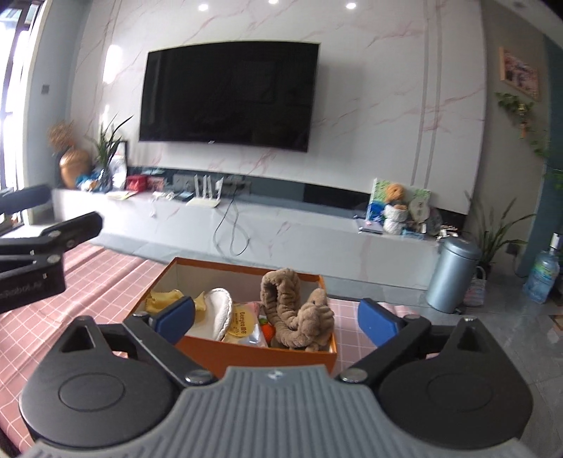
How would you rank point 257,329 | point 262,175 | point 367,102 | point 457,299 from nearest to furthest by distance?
point 257,329 → point 457,299 → point 367,102 → point 262,175

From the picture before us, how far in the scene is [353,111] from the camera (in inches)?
56.26

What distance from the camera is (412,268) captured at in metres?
1.448

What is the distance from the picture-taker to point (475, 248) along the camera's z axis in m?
1.149

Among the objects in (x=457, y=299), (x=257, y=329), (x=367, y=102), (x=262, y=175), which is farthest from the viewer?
(x=262, y=175)

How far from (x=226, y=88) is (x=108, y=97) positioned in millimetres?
1149

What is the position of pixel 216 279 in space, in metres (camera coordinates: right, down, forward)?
(-0.124, 0.083, 0.510)

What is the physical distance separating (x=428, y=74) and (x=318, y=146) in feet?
2.940

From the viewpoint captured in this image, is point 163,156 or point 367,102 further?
point 163,156

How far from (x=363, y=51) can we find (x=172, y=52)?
1.240 m

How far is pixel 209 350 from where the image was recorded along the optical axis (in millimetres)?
308

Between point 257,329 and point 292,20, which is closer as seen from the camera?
point 257,329

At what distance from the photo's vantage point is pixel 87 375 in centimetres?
4.8

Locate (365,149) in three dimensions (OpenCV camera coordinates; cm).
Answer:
(53.3, -54.2, 150.0)

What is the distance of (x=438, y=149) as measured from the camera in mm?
1394

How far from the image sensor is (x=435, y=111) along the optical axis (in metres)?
1.313

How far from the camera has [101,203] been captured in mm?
1670

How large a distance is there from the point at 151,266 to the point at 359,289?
1.153m

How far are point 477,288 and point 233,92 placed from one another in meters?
1.923

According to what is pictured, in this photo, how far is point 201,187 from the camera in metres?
1.715

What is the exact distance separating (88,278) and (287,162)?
4.375 feet

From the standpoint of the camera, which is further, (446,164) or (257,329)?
(446,164)

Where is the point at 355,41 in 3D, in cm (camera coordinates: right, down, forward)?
(47.2, -121.4, 125.0)
